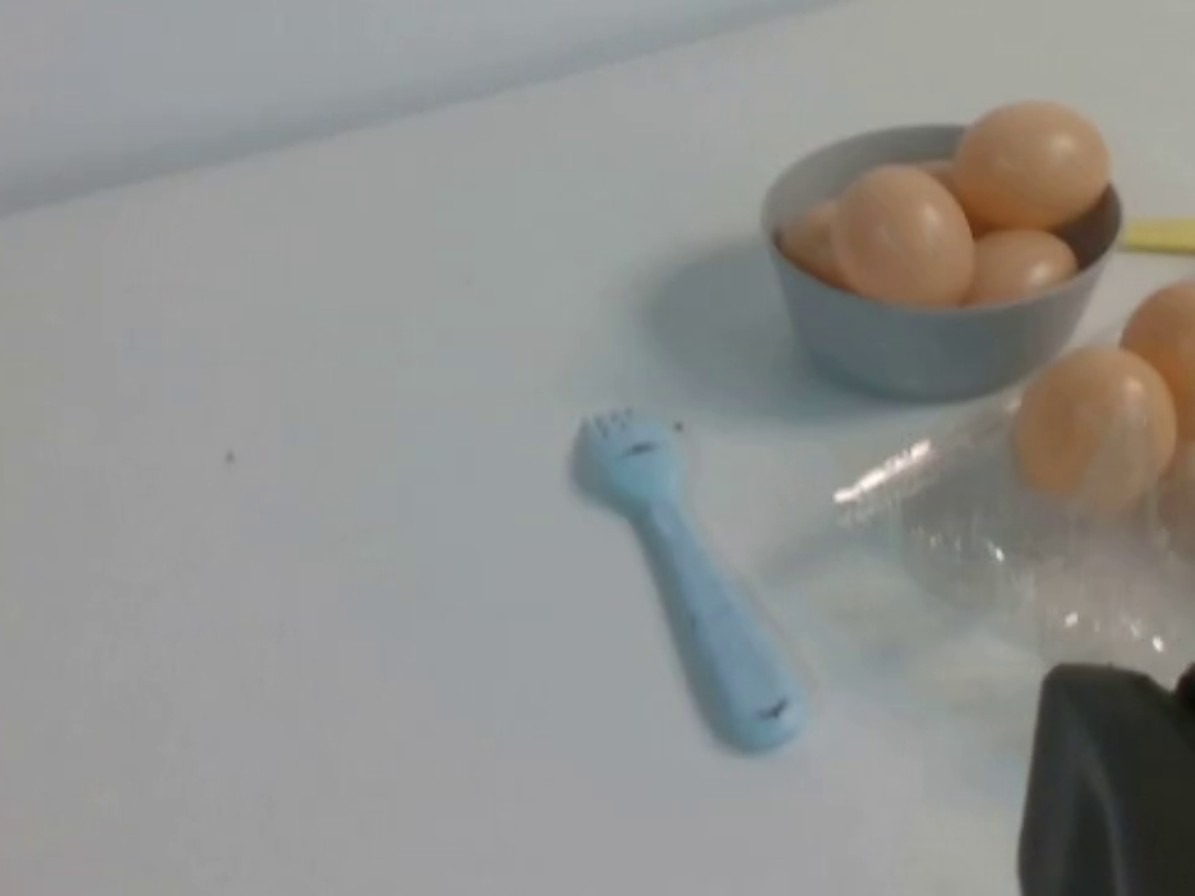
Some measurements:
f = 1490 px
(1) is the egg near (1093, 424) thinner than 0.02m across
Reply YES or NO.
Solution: NO.
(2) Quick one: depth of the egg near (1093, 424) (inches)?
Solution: 16.1in.
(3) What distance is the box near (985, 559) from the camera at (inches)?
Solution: 17.4in.
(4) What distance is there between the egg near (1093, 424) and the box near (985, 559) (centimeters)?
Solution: 5.5cm.
